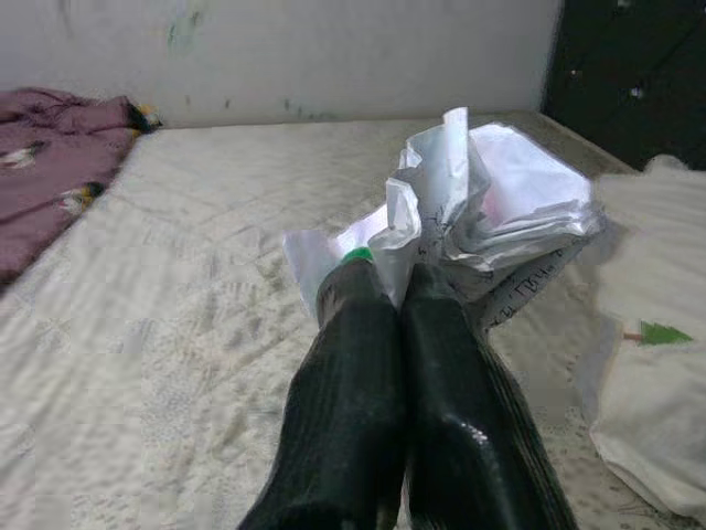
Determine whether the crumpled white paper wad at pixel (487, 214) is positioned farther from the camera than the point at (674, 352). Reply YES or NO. NO
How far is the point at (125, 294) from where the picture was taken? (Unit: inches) 28 in
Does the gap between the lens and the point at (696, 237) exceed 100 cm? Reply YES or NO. NO
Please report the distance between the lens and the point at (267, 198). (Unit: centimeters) 98 cm
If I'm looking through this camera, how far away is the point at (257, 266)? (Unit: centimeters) 77 cm
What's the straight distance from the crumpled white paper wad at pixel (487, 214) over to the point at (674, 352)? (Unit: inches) 18 in
